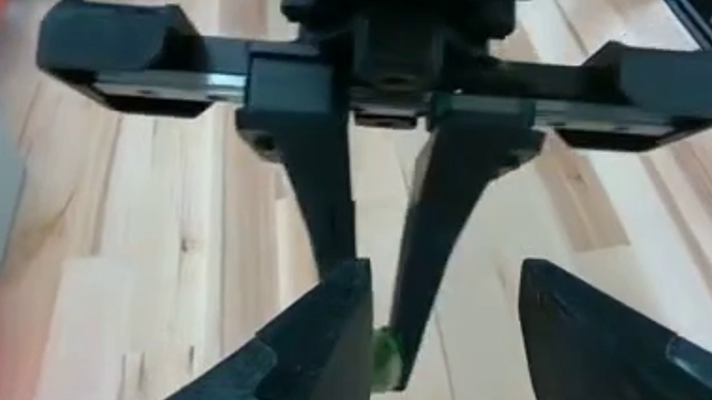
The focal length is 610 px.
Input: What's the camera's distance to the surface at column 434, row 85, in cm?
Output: Roughly 16 centimeters
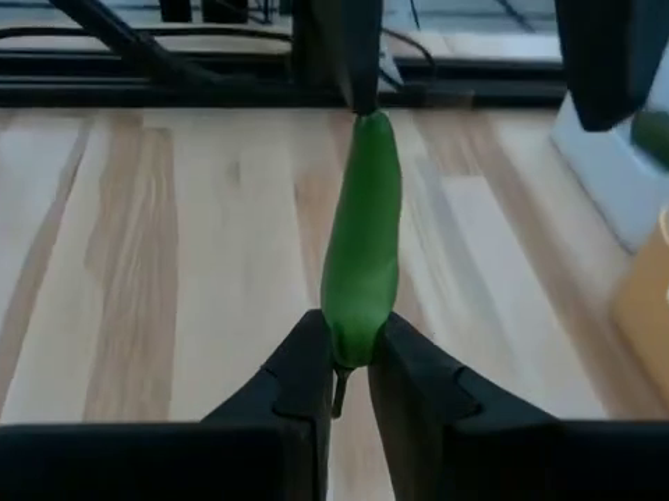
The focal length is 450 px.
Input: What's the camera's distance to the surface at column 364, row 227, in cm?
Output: Roughly 9 centimeters
